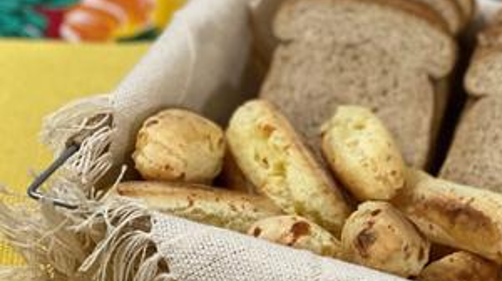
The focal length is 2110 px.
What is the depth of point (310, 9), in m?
1.257
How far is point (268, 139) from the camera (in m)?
1.119
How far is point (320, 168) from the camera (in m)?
1.117
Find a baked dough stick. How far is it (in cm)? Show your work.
Position in the image: (199, 203)
Edges: (114, 189), (276, 211)
Size in pixels = sqrt((276 - 114)^2 + (211 - 189)^2) = 163 px
True size ≈ 8.3 cm
Distance from the camera = focal length * true size / size in pixels = 2110 * 8.3 / 163 = 107.4 cm
